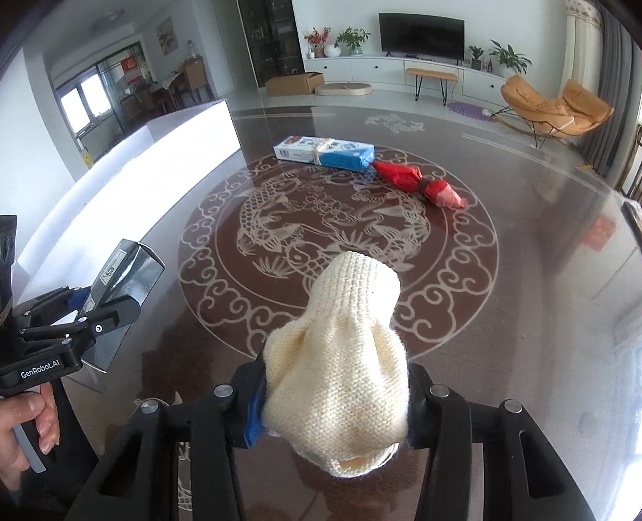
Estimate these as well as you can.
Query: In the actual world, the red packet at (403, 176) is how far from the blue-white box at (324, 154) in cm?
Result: Looks like 10.4 centimeters.
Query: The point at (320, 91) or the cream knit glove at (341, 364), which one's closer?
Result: The nearer one is the cream knit glove at (341, 364).
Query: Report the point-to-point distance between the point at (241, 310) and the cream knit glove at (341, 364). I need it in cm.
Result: Around 13.7 centimeters, point to point.
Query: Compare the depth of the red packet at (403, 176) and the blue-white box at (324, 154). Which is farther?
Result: The blue-white box is more distant.
